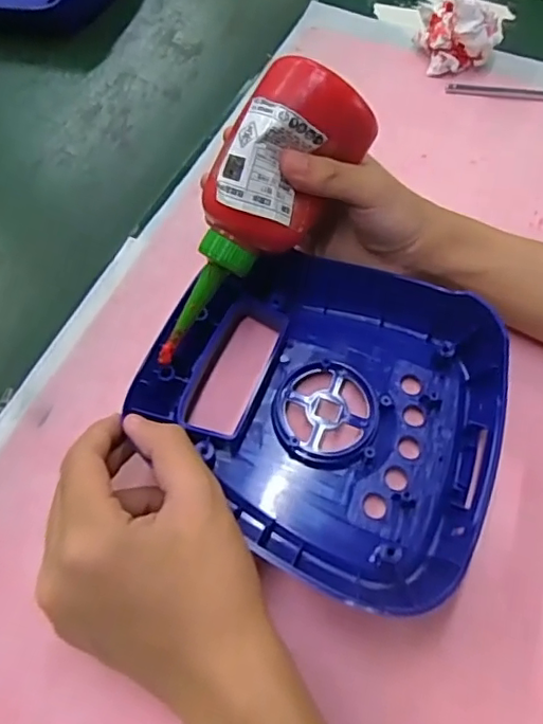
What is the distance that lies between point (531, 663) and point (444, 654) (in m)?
0.039

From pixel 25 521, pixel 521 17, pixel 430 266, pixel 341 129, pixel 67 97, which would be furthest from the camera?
pixel 521 17

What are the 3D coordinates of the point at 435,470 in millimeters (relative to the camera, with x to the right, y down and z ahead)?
(85, 53, 328)

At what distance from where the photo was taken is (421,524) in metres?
0.317

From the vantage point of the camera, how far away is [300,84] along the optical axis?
275mm

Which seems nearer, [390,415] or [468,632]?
[468,632]

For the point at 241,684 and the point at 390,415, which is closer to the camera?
the point at 241,684

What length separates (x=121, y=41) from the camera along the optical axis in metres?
0.509

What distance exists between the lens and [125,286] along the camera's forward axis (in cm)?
38.2

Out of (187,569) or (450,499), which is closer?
(187,569)

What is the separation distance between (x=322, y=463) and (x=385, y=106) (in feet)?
0.995

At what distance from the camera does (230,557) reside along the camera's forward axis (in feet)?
0.873

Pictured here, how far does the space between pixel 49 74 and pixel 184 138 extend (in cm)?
14.4

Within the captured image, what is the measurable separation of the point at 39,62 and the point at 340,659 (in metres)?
0.513

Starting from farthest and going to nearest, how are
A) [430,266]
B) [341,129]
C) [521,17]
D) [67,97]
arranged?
[521,17] > [67,97] > [430,266] > [341,129]

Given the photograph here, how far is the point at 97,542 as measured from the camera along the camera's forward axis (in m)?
0.238

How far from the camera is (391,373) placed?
1.172 ft

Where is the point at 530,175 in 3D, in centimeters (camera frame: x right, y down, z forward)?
(19.7, -14.3, 43.8)

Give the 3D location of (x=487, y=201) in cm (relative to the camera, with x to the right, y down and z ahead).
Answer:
(15.8, -11.9, 42.7)

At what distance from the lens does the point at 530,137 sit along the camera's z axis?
45.6 cm

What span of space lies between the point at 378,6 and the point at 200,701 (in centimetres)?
55.8

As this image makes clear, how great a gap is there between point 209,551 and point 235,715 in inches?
2.12

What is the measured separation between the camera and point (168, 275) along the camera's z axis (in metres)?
0.385
